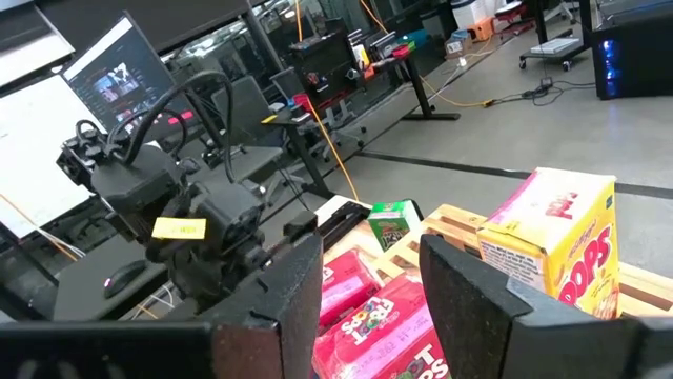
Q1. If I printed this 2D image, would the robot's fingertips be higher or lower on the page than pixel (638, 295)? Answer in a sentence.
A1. The robot's fingertips are higher in the 2D image.

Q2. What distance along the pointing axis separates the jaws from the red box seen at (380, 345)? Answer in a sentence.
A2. Only counting the approach direction, the red box seen at (380, 345) is forward of the fingertip plane by 30 mm.

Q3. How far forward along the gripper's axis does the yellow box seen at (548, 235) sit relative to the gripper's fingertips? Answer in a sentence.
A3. Counting only the direction the gripper points, the yellow box seen at (548, 235) is ahead of the jaw tips by 58 mm.

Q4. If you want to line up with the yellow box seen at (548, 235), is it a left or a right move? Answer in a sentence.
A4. To reach the yellow box seen at (548, 235), the hand has to go right.

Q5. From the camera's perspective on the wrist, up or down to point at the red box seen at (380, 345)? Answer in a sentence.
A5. In image space, the end effector points at the red box seen at (380, 345) after moving down.

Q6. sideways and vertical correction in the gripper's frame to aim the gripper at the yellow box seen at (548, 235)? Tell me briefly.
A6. Move 94 mm right and 27 mm down.

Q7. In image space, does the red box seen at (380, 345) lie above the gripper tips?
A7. No.

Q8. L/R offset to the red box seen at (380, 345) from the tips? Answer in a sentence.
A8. Taken left-right from the claw, the red box seen at (380, 345) is located 7 mm right.

